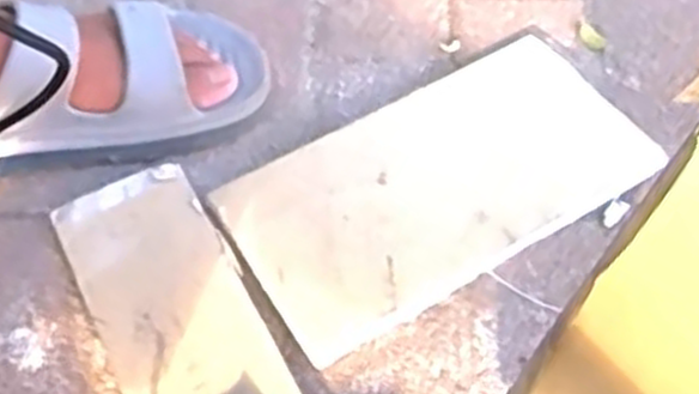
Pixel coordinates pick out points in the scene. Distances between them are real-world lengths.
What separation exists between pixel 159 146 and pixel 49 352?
0.147 m

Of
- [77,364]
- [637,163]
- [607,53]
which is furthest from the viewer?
[607,53]

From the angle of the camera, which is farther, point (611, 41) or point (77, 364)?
point (611, 41)

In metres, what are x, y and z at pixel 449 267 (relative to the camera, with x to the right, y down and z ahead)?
(0.058, 0.041, 0.540)

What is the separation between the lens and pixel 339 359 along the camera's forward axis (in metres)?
0.521

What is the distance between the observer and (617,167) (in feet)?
1.900

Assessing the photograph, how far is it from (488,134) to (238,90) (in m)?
0.166

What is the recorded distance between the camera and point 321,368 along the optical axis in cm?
51.7

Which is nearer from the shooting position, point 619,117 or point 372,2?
point 619,117

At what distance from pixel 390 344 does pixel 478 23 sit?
265mm

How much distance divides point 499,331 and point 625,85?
213mm

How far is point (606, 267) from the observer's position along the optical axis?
37.1cm

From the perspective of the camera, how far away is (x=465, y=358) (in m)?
0.520

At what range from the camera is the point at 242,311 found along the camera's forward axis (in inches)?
20.98

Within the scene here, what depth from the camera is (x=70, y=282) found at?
55.9 cm

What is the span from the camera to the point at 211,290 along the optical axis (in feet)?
1.776

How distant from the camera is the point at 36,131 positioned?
0.583 m

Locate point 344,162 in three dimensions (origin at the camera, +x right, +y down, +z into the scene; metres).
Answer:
(-0.003, -0.022, 0.594)

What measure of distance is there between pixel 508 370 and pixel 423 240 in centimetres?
9.1

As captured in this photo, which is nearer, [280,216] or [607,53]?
[280,216]

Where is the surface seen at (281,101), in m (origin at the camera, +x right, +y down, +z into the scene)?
(-0.046, -0.066, 0.644)

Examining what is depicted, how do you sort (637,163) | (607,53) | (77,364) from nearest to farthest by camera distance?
(77,364), (637,163), (607,53)

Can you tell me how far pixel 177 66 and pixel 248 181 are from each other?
8.5 cm
